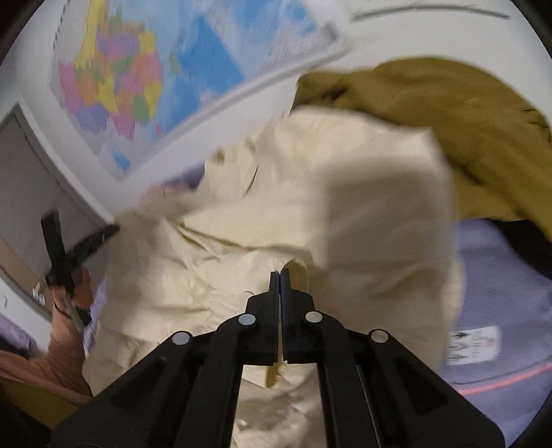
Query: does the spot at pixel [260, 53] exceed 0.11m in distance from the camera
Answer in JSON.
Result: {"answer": true}
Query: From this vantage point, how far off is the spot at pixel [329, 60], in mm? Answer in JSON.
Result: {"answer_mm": 245}
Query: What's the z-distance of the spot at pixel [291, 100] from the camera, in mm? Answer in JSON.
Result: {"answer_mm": 324}
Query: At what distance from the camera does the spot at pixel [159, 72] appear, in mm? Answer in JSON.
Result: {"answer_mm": 319}
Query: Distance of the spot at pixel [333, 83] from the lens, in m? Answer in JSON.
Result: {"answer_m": 0.196}
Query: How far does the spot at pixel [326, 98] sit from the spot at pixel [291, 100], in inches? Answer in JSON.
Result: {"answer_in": 5.5}
